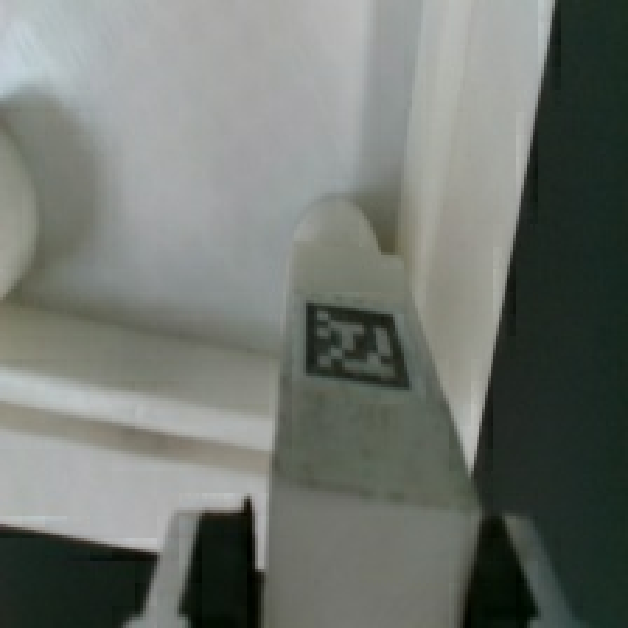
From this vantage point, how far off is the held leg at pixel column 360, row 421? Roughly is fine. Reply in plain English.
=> Measured from the camera, the held leg at pixel column 360, row 421 is 0.07 m away.
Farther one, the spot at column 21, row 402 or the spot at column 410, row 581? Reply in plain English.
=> Of the two, the spot at column 21, row 402 and the spot at column 410, row 581, the farther is the spot at column 21, row 402.
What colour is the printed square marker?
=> The marker is black and white.
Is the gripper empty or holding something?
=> Holding something
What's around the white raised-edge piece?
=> A dark surface
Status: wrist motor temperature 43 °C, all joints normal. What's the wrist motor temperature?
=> 43 °C
